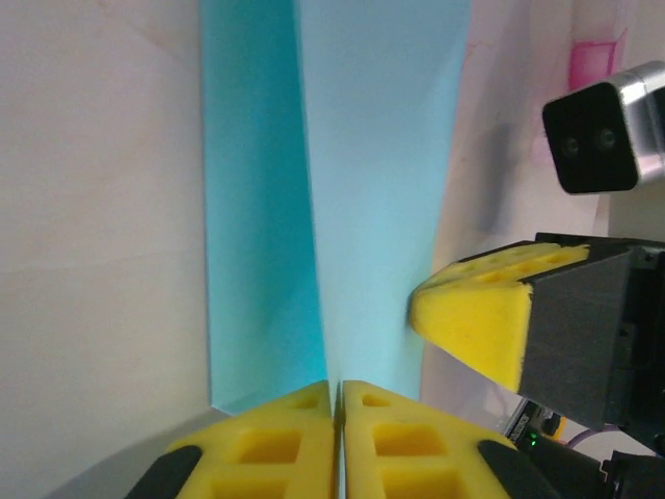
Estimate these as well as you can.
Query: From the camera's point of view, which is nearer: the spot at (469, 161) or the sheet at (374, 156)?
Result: That's the sheet at (374, 156).
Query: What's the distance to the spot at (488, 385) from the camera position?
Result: About 269 mm.
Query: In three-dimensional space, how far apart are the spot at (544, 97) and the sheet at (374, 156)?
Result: ~171 mm
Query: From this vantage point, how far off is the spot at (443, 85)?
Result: 133 mm, roughly.
